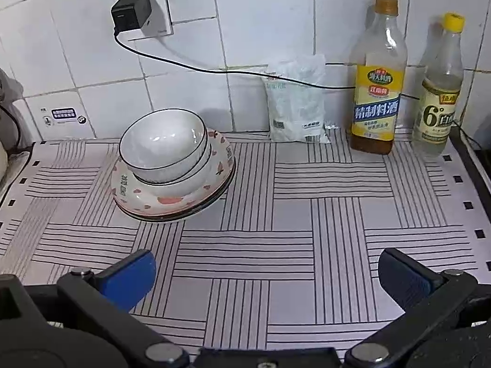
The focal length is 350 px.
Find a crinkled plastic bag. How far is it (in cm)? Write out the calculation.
Location: (295, 105)
Opposite edges: (293, 60), (297, 141)
Span in pixels = sqrt((297 - 293)^2 + (141 - 60)^2) = 81 px
Actual span: about 13.2 cm
Distance = focal length * actual span / span in pixels = 350 * 13.2 / 81 = 57.0 cm
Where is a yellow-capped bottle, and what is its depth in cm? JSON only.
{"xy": [444, 72], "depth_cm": 46.1}
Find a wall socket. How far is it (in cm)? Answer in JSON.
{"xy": [158, 25], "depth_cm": 49.9}
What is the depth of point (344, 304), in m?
0.378
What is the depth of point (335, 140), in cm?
59.7
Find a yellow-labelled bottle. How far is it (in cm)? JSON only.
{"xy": [379, 55], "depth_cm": 46.2}
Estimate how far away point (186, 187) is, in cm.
49.4
